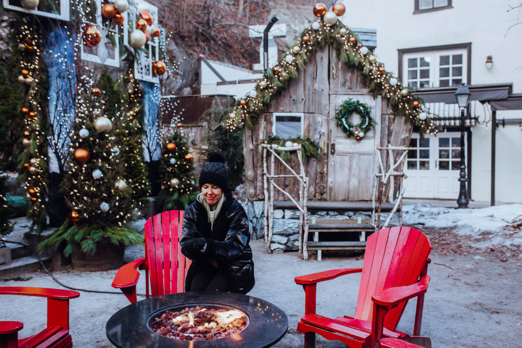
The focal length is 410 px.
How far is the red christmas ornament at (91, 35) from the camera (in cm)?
616.4
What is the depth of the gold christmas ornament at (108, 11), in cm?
633.6
